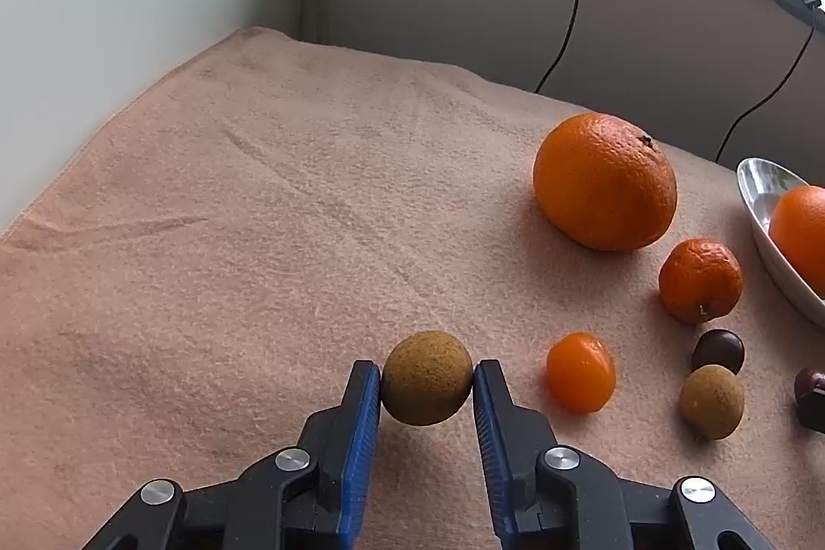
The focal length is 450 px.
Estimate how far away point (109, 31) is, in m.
0.163
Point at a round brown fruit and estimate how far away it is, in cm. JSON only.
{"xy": [429, 367], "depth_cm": 11.3}
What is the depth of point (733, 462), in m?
0.137
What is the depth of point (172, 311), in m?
0.137
